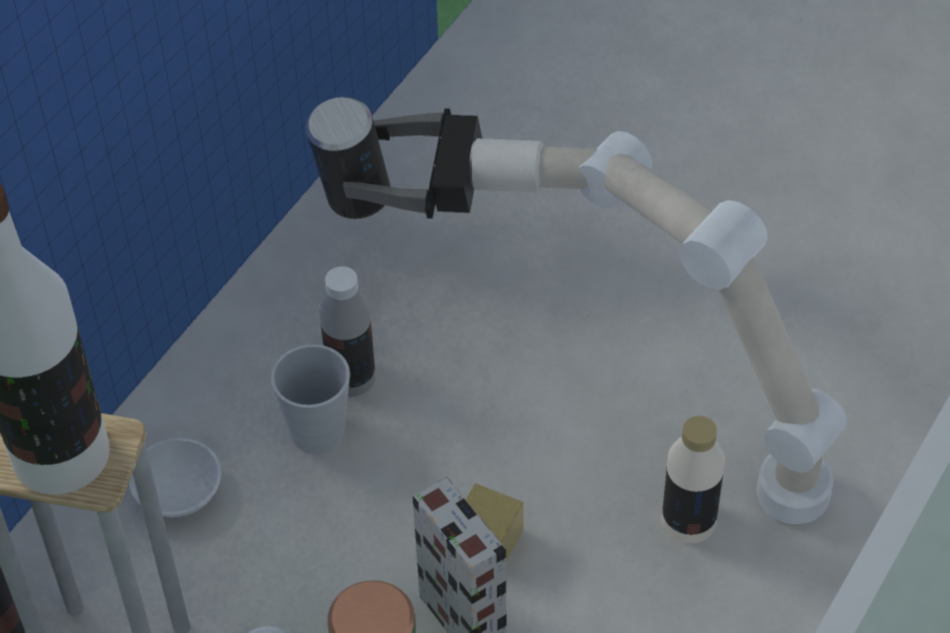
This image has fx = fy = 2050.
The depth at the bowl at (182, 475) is 1.95m.
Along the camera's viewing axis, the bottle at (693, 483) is 1.82m out.
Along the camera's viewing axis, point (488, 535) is 1.71m out.
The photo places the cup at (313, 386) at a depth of 1.97m.
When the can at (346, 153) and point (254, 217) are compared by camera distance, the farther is point (254, 217).
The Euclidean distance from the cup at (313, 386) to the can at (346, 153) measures 0.23m.
